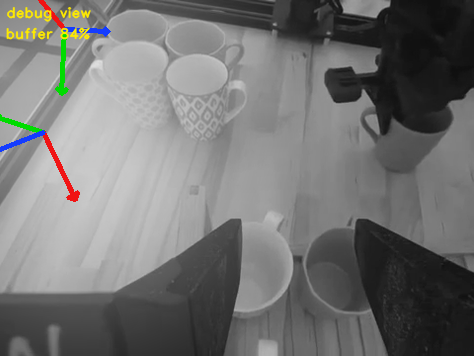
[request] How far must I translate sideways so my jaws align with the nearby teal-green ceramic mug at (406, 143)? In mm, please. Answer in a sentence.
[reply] The arm's lateral step to align the jaws with the nearby teal-green ceramic mug at (406, 143) is 171 millimetres right.
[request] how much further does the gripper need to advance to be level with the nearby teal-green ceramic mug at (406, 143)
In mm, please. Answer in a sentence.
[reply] The approach-axis offset between the TCP and the nearby teal-green ceramic mug at (406, 143) is 337 millimetres.
